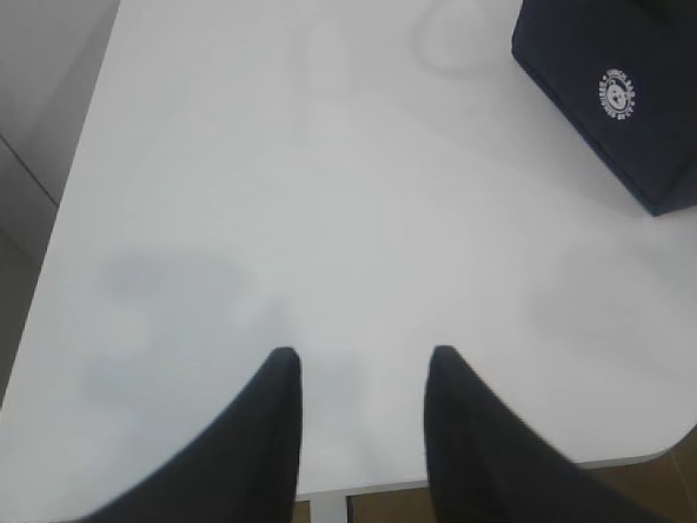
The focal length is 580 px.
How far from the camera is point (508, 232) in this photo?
41.9 centimetres

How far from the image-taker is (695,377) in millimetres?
344

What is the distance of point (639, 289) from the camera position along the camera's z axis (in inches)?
14.99

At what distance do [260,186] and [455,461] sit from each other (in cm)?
40.6

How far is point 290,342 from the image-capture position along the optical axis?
39.1 cm

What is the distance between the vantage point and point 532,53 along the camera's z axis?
19.15 inches

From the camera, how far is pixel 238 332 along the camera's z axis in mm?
400

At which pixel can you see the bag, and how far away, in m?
(634, 78), 0.373 m

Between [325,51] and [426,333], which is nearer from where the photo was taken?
[426,333]

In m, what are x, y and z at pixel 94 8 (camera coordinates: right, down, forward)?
(-0.308, -0.306, 0.697)

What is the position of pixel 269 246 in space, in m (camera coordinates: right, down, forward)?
(-0.060, -0.011, 0.440)

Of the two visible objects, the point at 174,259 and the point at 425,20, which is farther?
the point at 425,20

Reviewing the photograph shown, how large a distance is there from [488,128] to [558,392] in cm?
23.0

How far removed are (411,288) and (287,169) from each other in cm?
15.7

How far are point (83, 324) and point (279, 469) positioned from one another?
372 mm

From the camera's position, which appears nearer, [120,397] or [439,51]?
[120,397]

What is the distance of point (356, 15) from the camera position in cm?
59.8

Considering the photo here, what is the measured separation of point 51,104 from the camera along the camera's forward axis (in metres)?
0.758
